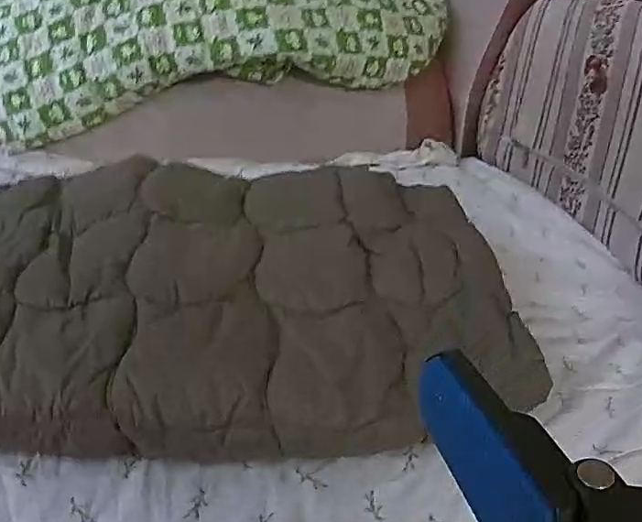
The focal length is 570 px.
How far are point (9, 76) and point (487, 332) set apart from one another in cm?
73.5

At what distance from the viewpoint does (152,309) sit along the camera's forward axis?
0.38m

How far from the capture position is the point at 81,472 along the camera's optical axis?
351mm

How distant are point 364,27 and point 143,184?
498 mm

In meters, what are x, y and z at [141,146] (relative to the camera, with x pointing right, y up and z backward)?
(-0.270, 0.173, -0.808)

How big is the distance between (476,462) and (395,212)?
17.60 inches

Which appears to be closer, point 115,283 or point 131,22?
point 115,283

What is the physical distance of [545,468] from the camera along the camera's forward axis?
3.19 inches

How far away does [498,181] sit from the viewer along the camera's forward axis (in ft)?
2.81

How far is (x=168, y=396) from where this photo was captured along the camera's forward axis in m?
0.34

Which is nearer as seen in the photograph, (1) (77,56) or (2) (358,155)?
(1) (77,56)

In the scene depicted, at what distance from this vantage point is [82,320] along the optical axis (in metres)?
0.37

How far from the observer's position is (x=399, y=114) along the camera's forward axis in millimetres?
917

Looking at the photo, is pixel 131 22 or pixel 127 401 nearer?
pixel 127 401

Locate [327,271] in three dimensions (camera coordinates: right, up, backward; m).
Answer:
(0.005, -0.008, -0.449)

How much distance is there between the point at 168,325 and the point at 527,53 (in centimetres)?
74.3

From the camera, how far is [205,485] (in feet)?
1.19

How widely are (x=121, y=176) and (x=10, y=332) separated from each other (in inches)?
7.46

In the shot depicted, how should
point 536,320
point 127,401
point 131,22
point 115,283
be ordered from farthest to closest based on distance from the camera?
1. point 131,22
2. point 536,320
3. point 115,283
4. point 127,401

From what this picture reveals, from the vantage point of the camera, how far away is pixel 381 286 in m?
0.45

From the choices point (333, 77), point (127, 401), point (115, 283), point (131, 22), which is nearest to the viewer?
point (127, 401)

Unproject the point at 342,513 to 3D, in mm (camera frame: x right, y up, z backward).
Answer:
(22, -170, -355)

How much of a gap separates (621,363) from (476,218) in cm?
32.4
